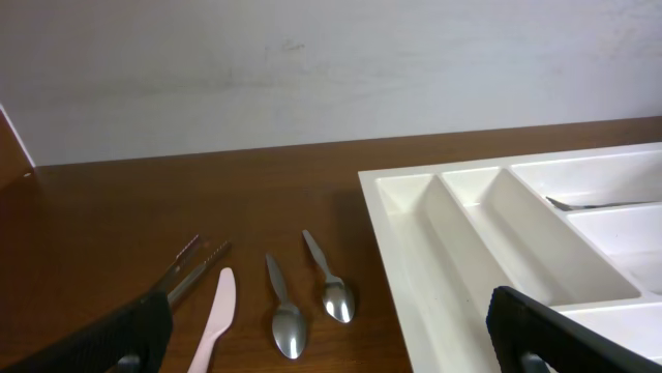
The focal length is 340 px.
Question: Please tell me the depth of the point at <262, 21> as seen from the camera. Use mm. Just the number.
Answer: 521

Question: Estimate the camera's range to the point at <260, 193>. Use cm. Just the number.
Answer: 48.4

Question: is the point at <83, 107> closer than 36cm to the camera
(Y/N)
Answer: N

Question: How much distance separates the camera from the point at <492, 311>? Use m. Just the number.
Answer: 0.094

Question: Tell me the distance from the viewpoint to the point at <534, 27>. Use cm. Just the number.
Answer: 54.1

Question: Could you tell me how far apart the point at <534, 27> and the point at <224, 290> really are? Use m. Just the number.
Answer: 0.604

